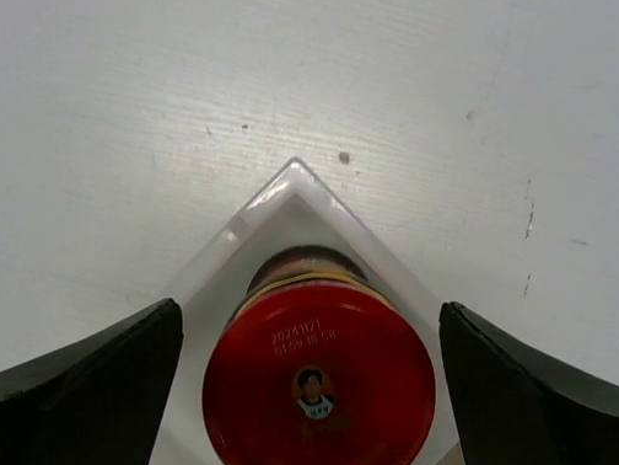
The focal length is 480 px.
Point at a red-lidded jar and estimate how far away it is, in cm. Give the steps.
Pixel: (318, 391)
Opposite edges: (225, 330), (423, 444)
Span in pixels = √((423 − 225)² + (444 − 330)²) = 228 px
Physical span ≈ 6.5 cm
Depth = focal length × physical span ÷ span in pixels = 480 × 6.5 ÷ 228 = 13.7 cm
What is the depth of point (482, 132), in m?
0.267
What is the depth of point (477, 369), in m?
0.113
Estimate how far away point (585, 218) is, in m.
0.276
